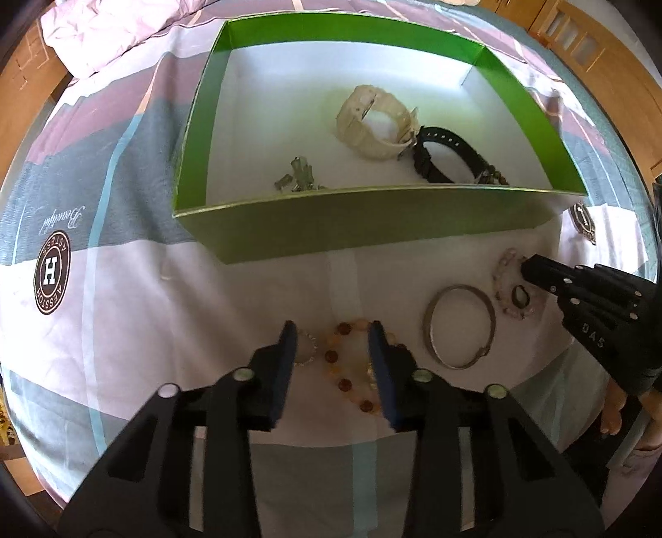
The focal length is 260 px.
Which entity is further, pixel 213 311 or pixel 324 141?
pixel 324 141

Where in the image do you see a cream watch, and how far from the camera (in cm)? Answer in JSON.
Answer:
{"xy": [372, 120], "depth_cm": 19.5}

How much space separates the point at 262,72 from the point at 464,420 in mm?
301

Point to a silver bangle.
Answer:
(459, 327)

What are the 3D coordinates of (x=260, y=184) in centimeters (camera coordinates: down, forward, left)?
(-5.5, 16.7, 4.9)

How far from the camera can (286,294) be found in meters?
0.150

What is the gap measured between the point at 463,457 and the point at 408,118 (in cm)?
27.1

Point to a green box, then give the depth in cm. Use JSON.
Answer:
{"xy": [372, 232], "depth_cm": 13.9}

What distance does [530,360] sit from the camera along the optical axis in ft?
0.496

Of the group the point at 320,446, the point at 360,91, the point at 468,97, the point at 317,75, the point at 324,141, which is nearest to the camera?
the point at 320,446

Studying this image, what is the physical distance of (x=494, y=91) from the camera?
0.188 meters

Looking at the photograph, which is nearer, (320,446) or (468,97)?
(320,446)

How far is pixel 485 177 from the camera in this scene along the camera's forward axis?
151 mm

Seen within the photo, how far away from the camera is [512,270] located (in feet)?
0.560

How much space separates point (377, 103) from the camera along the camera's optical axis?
7.28 inches

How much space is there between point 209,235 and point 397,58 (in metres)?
0.259

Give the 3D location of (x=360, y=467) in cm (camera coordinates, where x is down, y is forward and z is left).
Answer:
(13.1, 12.3, -1.9)

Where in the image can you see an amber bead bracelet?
(351, 368)

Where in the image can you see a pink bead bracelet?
(511,286)

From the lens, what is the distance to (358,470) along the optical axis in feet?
0.402

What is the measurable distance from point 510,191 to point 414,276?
8.2cm

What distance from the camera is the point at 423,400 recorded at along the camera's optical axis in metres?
0.067

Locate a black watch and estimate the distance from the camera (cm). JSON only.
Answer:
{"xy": [447, 161], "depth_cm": 19.0}
